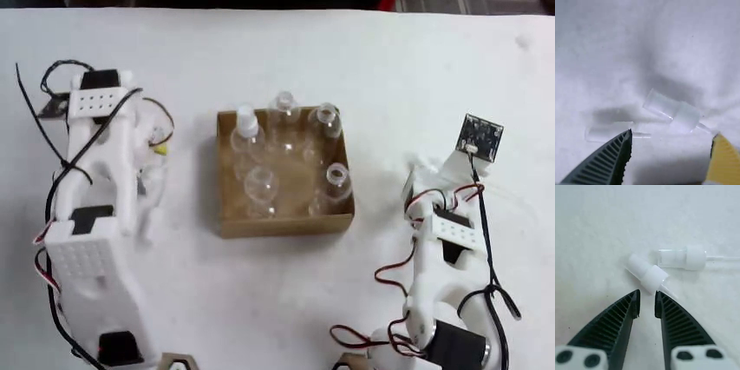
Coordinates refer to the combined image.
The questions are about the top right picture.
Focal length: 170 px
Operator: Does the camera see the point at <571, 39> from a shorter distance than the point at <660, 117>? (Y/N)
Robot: Y
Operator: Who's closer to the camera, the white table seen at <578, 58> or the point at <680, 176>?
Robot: the white table seen at <578, 58>
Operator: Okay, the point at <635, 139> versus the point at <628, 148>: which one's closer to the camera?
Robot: the point at <628, 148>
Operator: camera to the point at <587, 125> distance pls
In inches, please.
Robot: 7.0 inches
